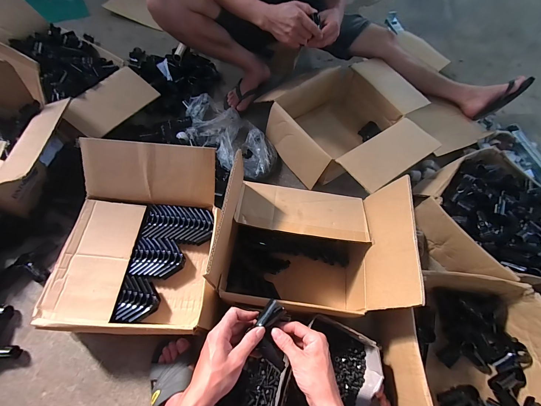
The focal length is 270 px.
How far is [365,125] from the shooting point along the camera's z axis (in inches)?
37.12

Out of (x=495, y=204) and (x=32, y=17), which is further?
(x=32, y=17)

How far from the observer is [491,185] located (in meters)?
0.70

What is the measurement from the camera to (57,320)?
0.52 m

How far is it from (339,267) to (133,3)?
137.8 centimetres

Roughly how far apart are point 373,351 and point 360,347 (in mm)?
46

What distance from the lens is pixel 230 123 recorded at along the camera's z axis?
0.89m

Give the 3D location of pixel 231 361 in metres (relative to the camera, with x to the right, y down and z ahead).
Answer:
(-0.056, 0.226, 0.381)

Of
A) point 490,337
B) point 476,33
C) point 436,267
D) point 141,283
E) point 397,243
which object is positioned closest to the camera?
point 397,243

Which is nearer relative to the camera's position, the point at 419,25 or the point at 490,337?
the point at 490,337

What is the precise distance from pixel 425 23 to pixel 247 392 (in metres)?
1.74

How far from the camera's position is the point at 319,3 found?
915 millimetres

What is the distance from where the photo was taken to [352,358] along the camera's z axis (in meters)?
0.60

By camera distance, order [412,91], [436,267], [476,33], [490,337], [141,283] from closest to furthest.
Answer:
[141,283]
[490,337]
[436,267]
[412,91]
[476,33]

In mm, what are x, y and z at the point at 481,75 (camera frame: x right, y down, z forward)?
(890, -538, 1122)

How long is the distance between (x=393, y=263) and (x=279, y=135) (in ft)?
1.71

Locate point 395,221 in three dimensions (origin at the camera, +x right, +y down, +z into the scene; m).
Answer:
(0.255, 0.038, 0.541)

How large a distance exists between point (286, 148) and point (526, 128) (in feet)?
3.03

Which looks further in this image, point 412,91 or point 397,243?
point 412,91

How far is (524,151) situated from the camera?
901 millimetres

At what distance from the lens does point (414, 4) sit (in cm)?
139.6

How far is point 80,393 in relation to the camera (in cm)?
56.5

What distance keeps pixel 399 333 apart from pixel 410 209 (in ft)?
0.89
